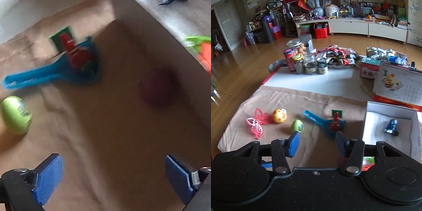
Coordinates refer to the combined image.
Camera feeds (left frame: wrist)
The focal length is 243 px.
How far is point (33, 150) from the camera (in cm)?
36.6
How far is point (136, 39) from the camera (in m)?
0.412
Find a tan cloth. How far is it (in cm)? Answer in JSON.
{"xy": [108, 137], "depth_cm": 35.7}
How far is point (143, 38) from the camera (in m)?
0.383
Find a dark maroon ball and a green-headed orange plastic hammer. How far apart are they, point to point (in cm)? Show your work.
Dark maroon ball: pixel (158, 89), depth: about 33.2 cm
Green-headed orange plastic hammer: pixel (210, 50), depth: about 29.5 cm
Offset across the image: about 8.2 cm
Depth offset = 33.2 - 29.5 = 3.7 cm
Total distance = sqrt(offset across the image^2 + depth offset^2) = sqrt(8.2^2 + 3.7^2) = 9.0 cm
